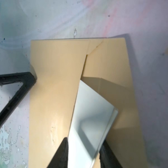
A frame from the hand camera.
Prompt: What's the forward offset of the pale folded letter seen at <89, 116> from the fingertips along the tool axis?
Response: 1.1 cm

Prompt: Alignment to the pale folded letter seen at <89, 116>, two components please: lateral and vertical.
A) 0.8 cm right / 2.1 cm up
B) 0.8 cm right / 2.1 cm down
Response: A)

